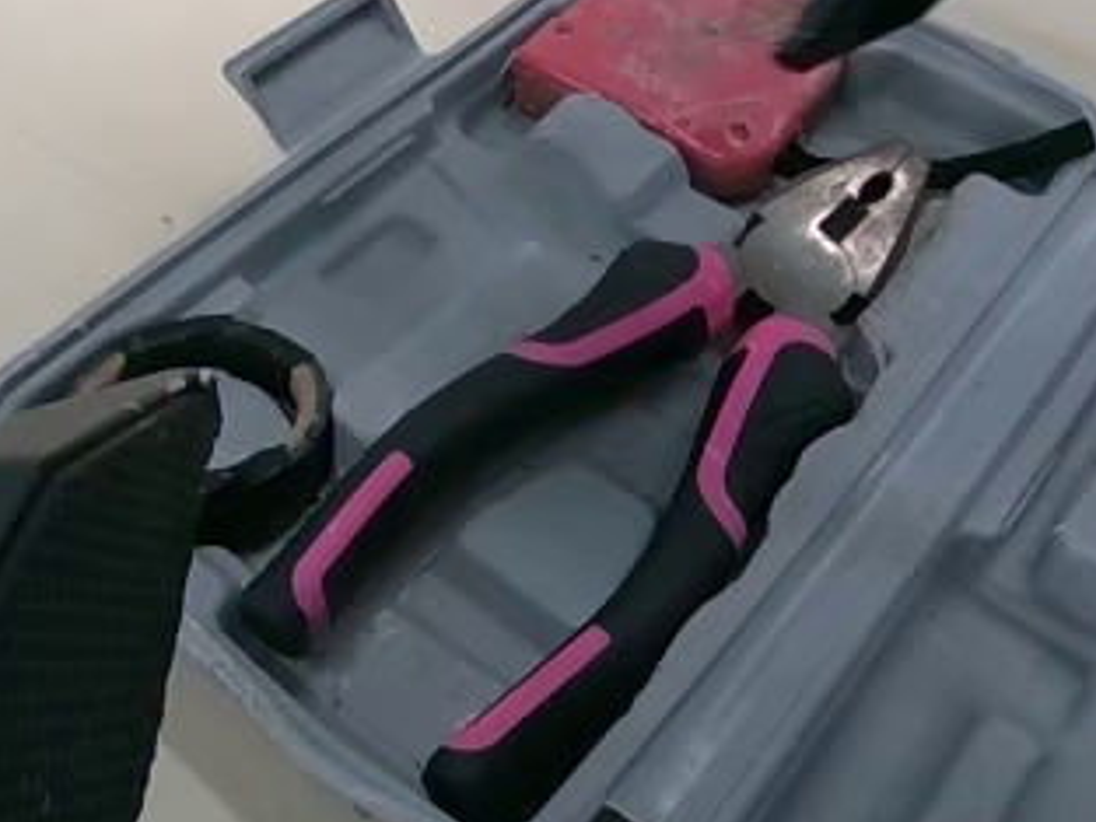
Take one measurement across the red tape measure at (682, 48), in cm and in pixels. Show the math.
True size ≈ 5.7 cm
Opposite edges: (574, 2), (819, 107)
Size in the image = √((819 − 574)² + (107 − 2)²) = 267 px
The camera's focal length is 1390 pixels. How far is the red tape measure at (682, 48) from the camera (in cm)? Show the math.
Depth = focal length × true size ÷ size in the image = 1390 × 5.7 ÷ 267 = 29.7 cm
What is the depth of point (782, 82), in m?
0.28
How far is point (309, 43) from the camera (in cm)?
27.0
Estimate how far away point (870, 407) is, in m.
0.23
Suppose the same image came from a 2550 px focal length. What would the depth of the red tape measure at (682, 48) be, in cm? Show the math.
Depth = focal length × true size ÷ size in the image = 2550 × 5.7 ÷ 267 = 54.4 cm
